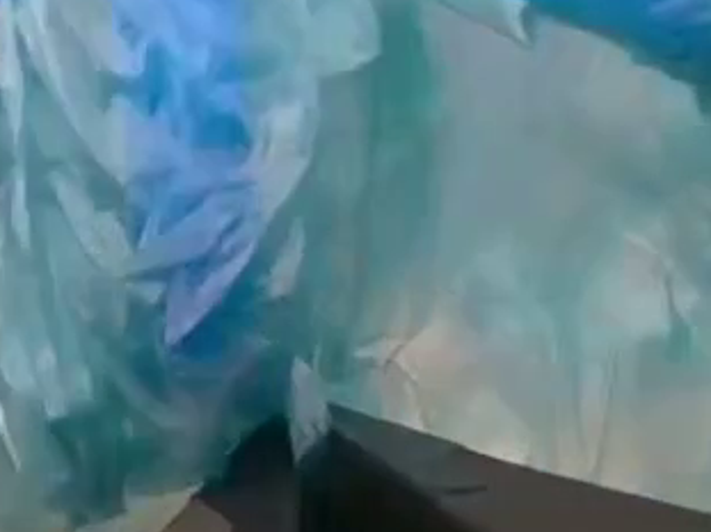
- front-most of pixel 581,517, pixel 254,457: pixel 581,517
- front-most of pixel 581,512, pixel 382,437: pixel 581,512
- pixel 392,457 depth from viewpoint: 3 in
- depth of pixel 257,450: 3 in
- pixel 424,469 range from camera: 3 in
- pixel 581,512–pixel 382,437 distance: 1 in
